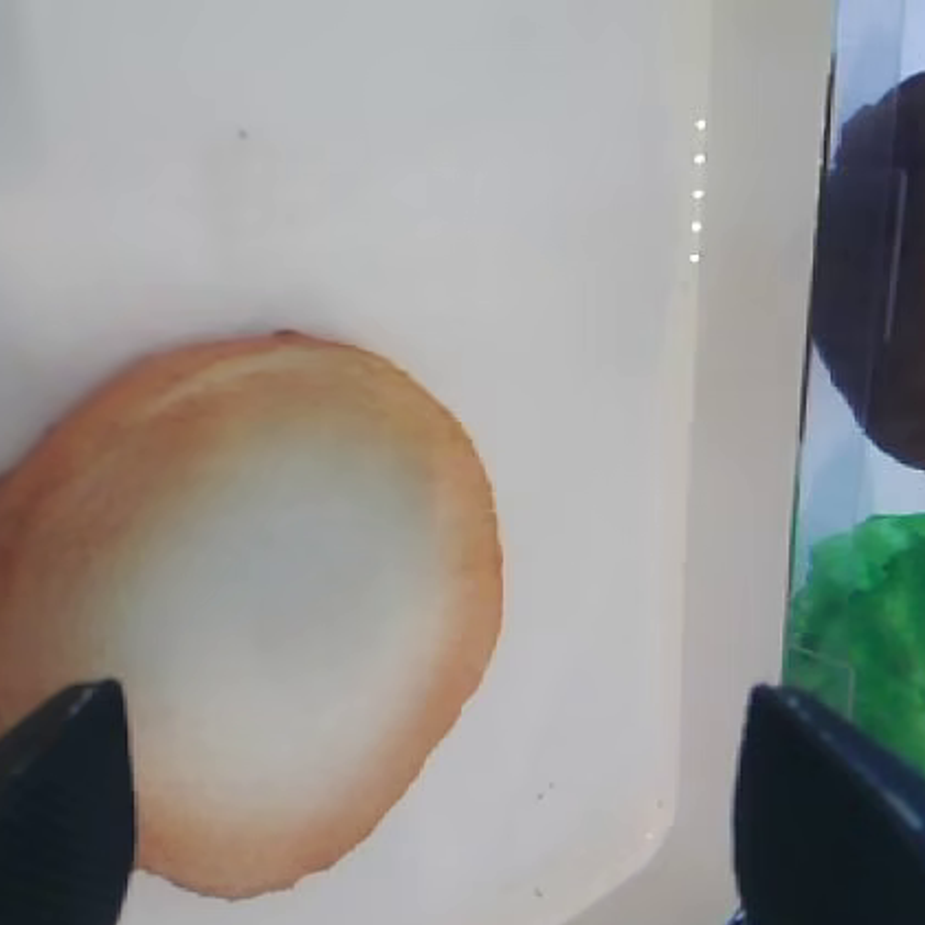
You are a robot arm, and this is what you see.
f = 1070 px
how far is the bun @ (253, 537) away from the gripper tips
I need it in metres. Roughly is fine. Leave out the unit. 0.06
